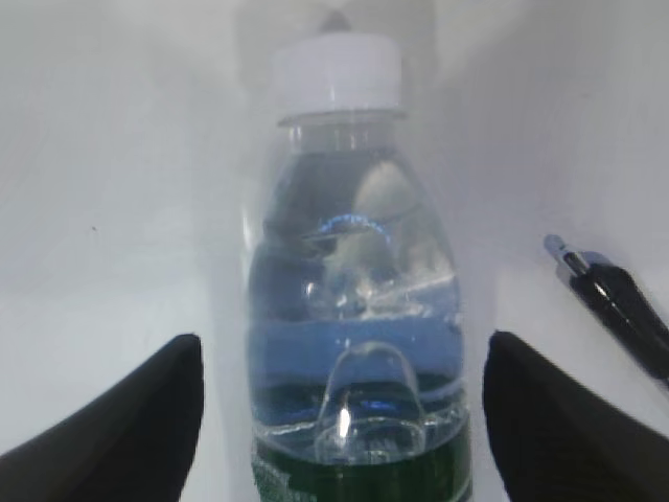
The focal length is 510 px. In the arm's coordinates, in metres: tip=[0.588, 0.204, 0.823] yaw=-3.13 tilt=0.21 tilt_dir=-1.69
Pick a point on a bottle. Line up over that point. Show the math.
Bottle: pixel (361, 418)
Going straight down, the gripper lands at: (344, 369)
Gap right in the image ≈ 0.003 m
Gap up in the image ≈ -0.009 m
Image right, in the arm's axes = (cos(yaw), sin(yaw)) = (cos(-3.13), sin(-3.13)) = (-1.000, -0.012)
Image up, in the arm's axes = (-sin(yaw), cos(yaw)) = (0.012, -1.000)
Move = gap right * image right + gap up * image up = 0.003 * (-1.000, -0.012) + (-0.009) * (0.012, -1.000) = (-0.003, 0.009) m
New position = tip + move = (0.588, 0.204) + (-0.003, 0.009) = (0.585, 0.213) m
Distance to move = sqrt((-0.003)^2 + 0.009^2) = 0.009 m
Already lined up (within 0.02 m)? 0.009 < 0.02, so yes
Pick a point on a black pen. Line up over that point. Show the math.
Black pen: pixel (604, 287)
Going straight down, the gripper lands at: (344, 369)
Gap right in the image ≈ 0.084 m
Gap up in the image ≈ 0.008 m
Image right, in the arm's axes = (cos(yaw), sin(yaw)) = (cos(-3.13), sin(-3.13)) = (-1.000, -0.012)
Image up, in the arm's axes = (-sin(yaw), cos(yaw)) = (0.012, -1.000)
Move = gap right * image right + gap up * image up = 0.084 * (-1.000, -0.012) + 0.008 * (0.012, -1.000) = (-0.084, -0.009) m
New position = tip + move = (0.588, 0.204) + (-0.084, -0.009) = (0.504, 0.195) m
Distance to move = sqrt((-0.084)^2 + (-0.009)^2) = 0.084 m
Already lined up (within 0.02 m)? 0.084 >= 0.02, so no
